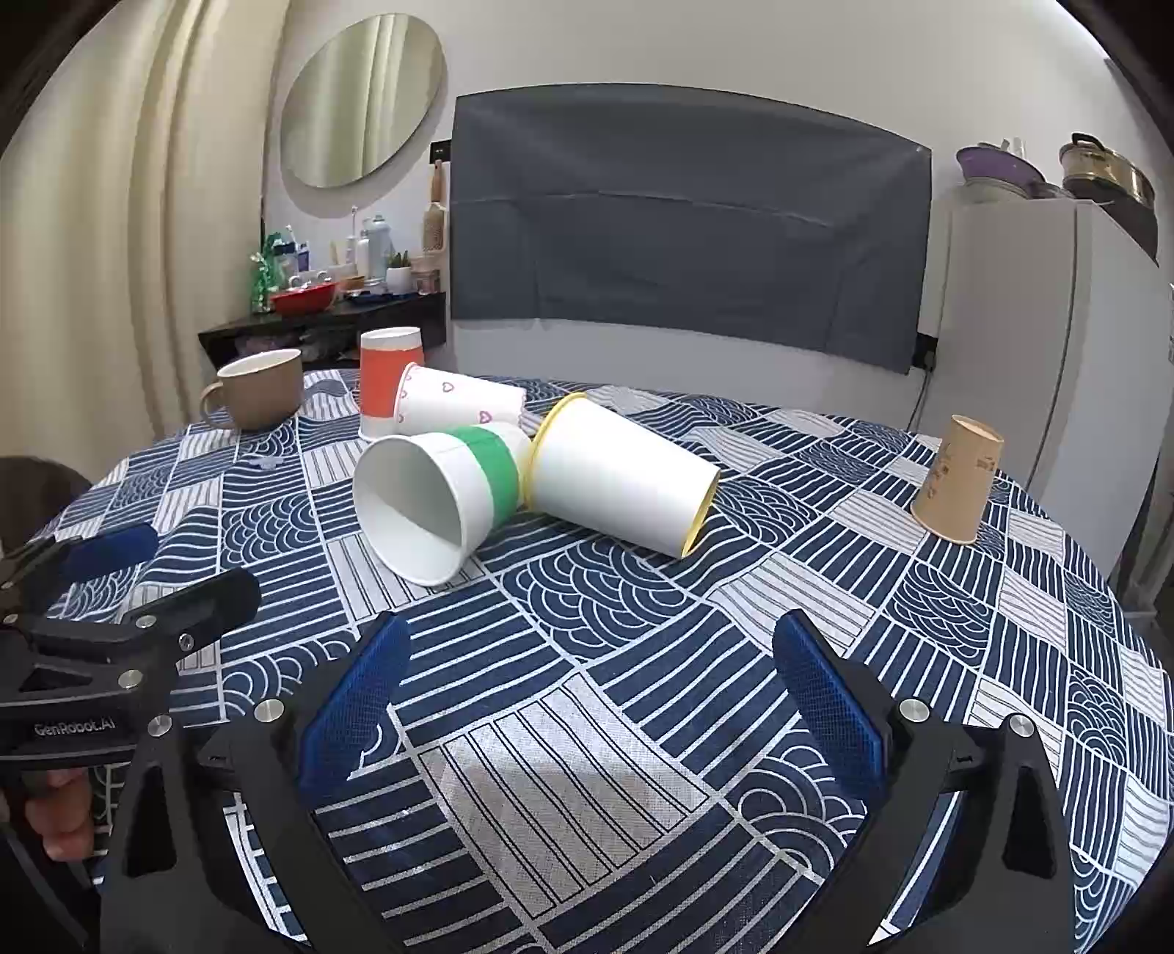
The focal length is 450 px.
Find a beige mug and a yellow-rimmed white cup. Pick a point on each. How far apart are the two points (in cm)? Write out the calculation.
Beige mug: pixel (257, 390), depth: about 34.8 cm
Yellow-rimmed white cup: pixel (623, 485), depth: about 22.6 cm
Gap in the image plane: about 35.2 cm
Depth gap = 34.8 - 22.6 = 12.2 cm
Total distance = sqrt(gap in the image plane^2 + depth gap^2) = sqrt(35.2^2 + 12.2^2) = 37.3 cm
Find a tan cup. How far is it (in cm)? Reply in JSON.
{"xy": [957, 478], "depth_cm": 25.4}
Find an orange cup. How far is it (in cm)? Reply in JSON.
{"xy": [385, 375], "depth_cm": 34.1}
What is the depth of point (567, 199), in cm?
86.2
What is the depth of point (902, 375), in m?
0.890
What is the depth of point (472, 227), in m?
0.933
